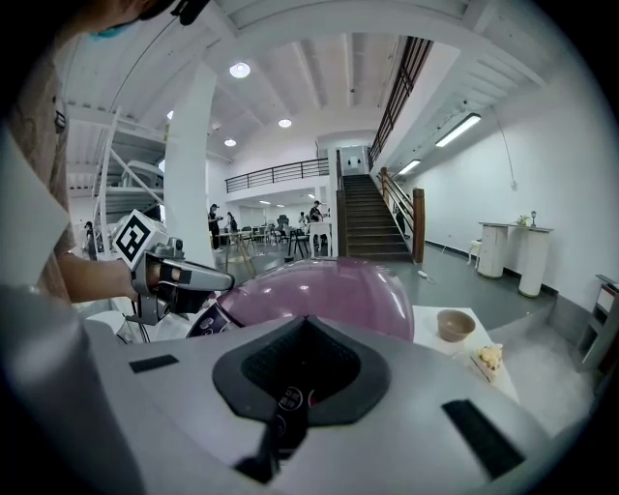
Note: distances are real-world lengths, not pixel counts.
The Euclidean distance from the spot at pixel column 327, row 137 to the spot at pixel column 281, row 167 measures 265 centimetres.
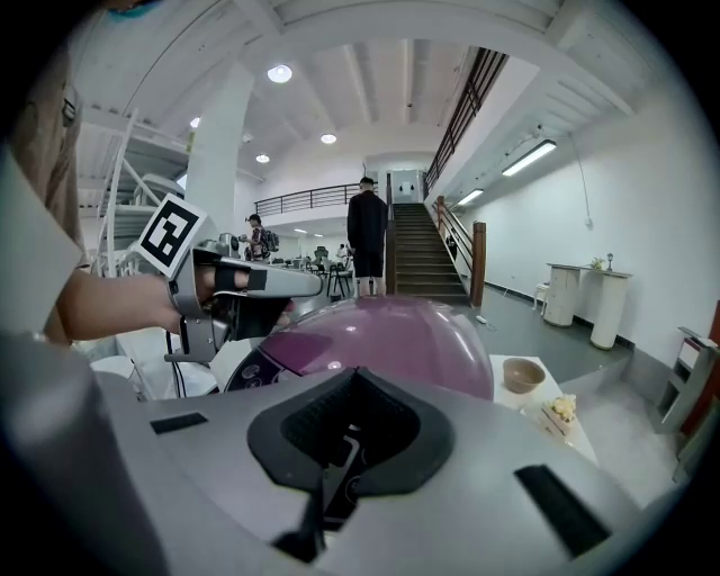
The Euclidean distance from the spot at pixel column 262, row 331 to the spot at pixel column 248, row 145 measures 827 centimetres.
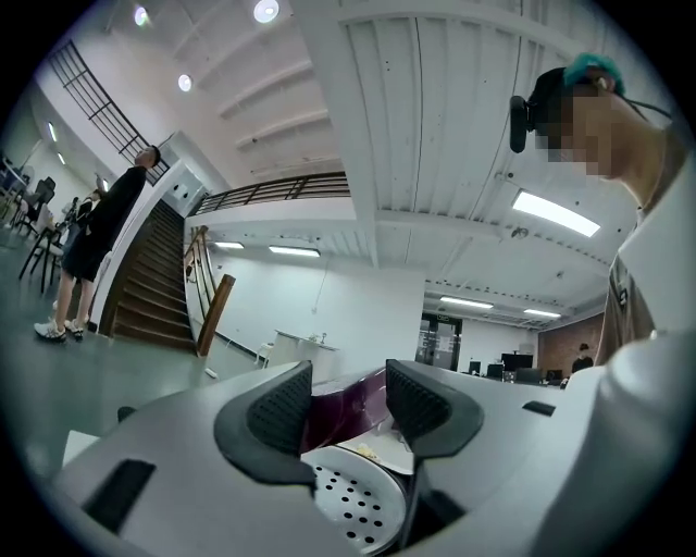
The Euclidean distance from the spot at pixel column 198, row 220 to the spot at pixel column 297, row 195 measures 318 centimetres.
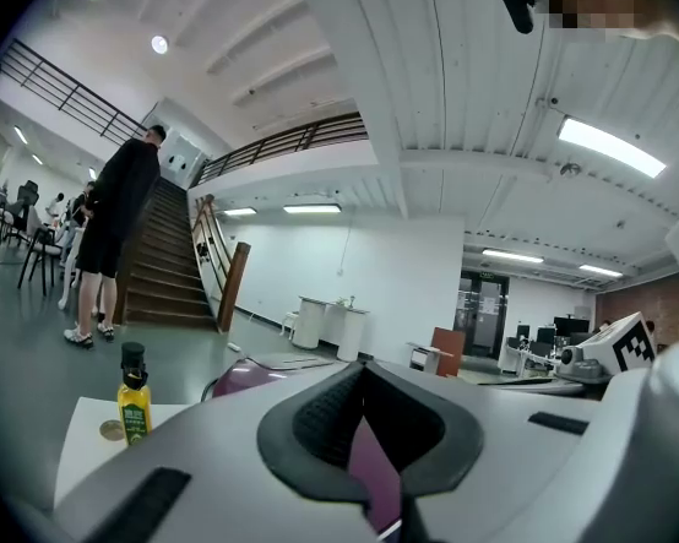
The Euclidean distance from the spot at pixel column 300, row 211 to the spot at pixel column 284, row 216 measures 112 centimetres.
